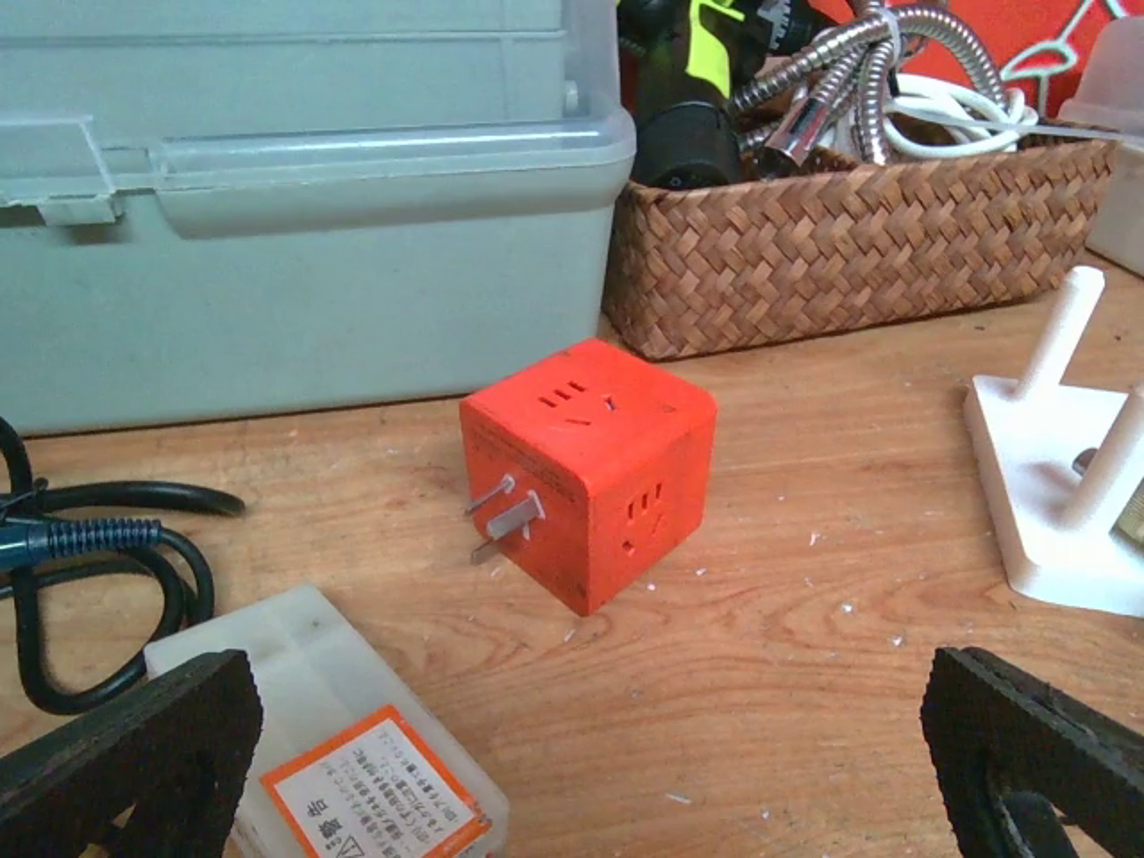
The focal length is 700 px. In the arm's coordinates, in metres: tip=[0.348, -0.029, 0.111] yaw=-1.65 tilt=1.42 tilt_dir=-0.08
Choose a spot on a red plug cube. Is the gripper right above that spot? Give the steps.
Red plug cube: pixel (590, 469)
Where the gripper would land: below the image
Gap right in the image: about 0.001 m
Gap up in the image: about 0.094 m
Image right, in the arm's axes = (cos(yaw), sin(yaw)) = (cos(-1.65), sin(-1.65)) = (-0.079, -0.997)
Image up, in the arm's axes = (-sin(yaw), cos(yaw)) = (0.997, -0.079)
Move = gap right * image right + gap up * image up = 0.001 * (-0.079, -0.997) + 0.094 * (0.997, -0.079) = (0.094, -0.008) m
Target = tip + move = (0.348, -0.029) + (0.094, -0.008) = (0.442, -0.037) m
Length of the move = sqrt(0.094^2 + (-0.008)^2) = 0.094 m
Lined up (within 0.02 m)? 0.094 >= 0.02, so no
